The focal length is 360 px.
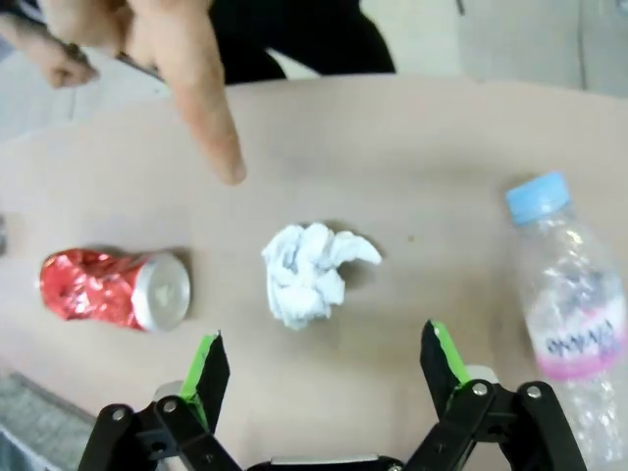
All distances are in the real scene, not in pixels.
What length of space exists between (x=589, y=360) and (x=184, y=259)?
0.245 meters

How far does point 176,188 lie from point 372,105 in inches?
5.56

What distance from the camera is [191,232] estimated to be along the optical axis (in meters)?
0.233

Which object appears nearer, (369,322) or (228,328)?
(369,322)

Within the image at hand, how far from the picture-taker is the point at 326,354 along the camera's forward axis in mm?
209

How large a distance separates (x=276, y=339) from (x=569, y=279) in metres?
0.168

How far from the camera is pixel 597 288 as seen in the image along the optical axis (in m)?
0.124

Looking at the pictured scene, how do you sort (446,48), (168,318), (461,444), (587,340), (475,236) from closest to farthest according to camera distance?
(461,444), (587,340), (475,236), (168,318), (446,48)

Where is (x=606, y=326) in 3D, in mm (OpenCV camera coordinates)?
(132, 36, 119)

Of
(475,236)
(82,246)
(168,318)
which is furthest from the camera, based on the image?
(82,246)

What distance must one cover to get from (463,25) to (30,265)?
125.1 centimetres

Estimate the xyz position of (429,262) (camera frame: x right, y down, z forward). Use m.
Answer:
(0.064, 0.010, 0.192)

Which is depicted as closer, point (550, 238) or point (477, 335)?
point (550, 238)

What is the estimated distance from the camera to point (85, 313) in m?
0.213

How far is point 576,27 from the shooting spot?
81.9 cm

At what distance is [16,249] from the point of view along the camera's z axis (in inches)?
12.01

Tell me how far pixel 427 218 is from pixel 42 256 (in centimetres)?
34.6

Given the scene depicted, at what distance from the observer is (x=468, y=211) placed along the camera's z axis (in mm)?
185

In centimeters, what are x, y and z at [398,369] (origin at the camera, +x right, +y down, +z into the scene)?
(5.0, 7.3, 19.8)

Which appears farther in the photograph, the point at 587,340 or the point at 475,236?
the point at 475,236

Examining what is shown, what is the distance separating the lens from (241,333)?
8.85 inches

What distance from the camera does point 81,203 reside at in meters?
0.265

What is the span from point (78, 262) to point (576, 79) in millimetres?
1300
